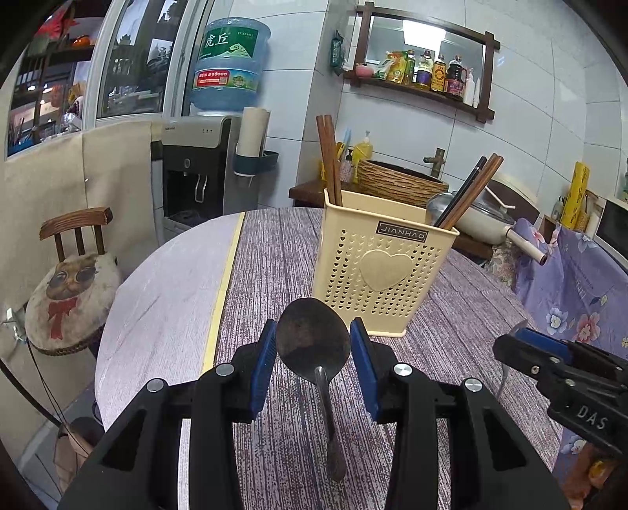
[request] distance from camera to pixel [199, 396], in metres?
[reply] 0.062
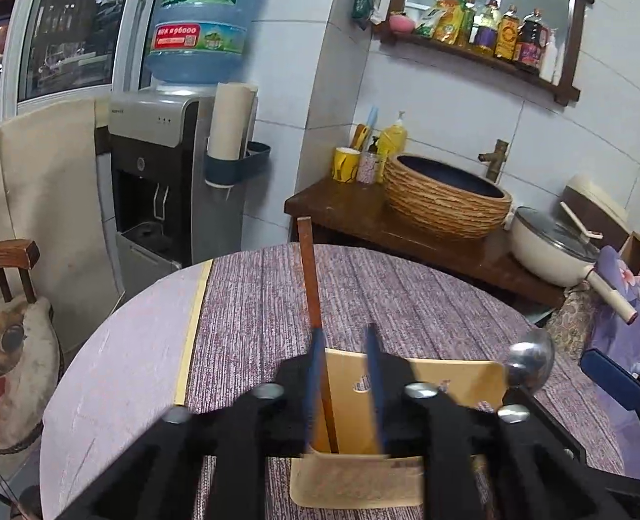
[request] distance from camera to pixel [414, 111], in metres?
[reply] 0.954
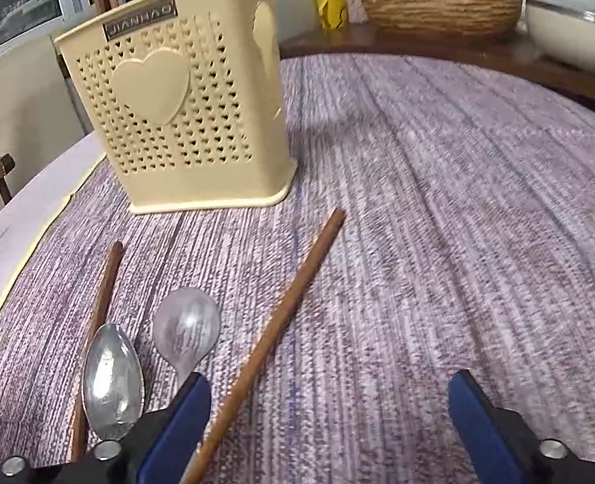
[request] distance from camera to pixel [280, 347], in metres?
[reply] 0.160
